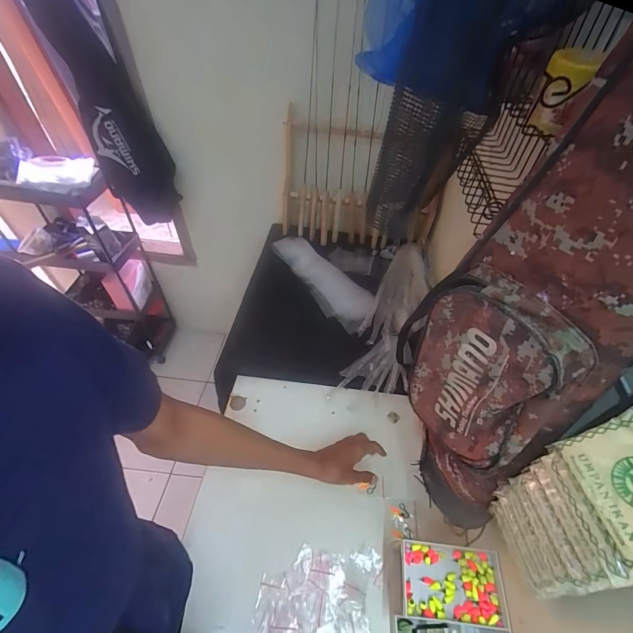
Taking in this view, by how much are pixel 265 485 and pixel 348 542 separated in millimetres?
177

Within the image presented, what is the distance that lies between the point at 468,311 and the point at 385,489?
0.450 m

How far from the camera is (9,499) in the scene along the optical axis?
0.720 ft

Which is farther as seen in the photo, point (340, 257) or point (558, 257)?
point (340, 257)

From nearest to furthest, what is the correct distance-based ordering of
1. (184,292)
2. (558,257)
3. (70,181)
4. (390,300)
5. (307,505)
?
(558,257), (307,505), (390,300), (70,181), (184,292)

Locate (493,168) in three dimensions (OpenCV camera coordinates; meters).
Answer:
(0.304, -0.252, 0.542)

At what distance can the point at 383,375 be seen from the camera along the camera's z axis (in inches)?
30.54

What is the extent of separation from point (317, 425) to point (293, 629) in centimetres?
32.7

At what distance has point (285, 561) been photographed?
0.558 meters

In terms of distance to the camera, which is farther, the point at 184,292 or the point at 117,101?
the point at 184,292

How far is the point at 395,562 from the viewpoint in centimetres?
55.4

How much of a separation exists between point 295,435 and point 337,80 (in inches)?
30.34

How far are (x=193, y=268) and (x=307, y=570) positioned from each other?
1194 millimetres

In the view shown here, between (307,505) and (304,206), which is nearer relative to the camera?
(307,505)

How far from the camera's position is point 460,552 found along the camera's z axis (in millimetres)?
494

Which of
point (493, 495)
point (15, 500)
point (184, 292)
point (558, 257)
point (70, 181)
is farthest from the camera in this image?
point (184, 292)

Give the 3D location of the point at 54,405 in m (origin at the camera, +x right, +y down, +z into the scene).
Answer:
(-0.181, 0.061, 0.242)

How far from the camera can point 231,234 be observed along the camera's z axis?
1.322m

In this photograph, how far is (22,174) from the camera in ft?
3.195

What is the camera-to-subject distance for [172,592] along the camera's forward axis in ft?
1.354

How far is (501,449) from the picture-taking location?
0.338m

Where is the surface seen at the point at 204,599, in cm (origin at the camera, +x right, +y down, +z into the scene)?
(-16.9, 43.6, 52.3)

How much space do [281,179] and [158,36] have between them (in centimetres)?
43.1
